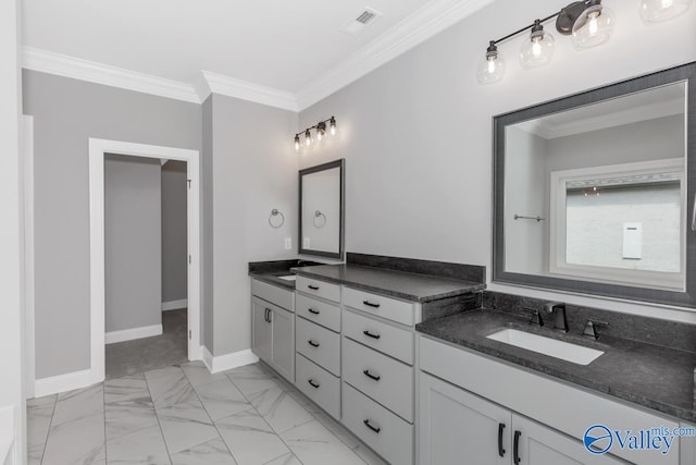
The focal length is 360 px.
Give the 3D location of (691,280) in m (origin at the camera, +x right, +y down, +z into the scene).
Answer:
(1.29, 0.18, 1.34)

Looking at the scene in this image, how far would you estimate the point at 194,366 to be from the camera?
11.1 ft

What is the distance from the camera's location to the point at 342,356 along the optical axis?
222cm

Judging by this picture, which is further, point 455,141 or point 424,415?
point 455,141

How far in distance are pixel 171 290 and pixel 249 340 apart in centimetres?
271

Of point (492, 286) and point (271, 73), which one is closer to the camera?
point (492, 286)

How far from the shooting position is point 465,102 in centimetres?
213

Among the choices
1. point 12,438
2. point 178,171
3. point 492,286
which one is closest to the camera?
point 12,438

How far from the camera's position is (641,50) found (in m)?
1.46

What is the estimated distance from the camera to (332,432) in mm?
2336

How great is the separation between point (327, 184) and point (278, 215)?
2.22 ft

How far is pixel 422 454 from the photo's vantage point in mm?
1688

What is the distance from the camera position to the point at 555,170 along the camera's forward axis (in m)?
1.77

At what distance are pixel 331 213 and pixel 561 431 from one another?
8.04 ft

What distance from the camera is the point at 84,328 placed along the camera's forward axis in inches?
119

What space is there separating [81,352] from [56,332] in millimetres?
251

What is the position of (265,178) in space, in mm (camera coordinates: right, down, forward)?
(-825, -546, 3578)

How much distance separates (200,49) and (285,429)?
2843 mm

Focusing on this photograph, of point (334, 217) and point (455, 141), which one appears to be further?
point (334, 217)

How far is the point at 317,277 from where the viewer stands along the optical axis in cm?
246

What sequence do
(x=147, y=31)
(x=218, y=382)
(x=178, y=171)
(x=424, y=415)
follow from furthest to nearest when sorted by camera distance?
(x=178, y=171)
(x=218, y=382)
(x=147, y=31)
(x=424, y=415)

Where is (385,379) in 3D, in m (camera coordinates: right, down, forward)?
(0.20, 0.78, 1.89)

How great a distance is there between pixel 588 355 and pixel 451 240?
0.96 metres
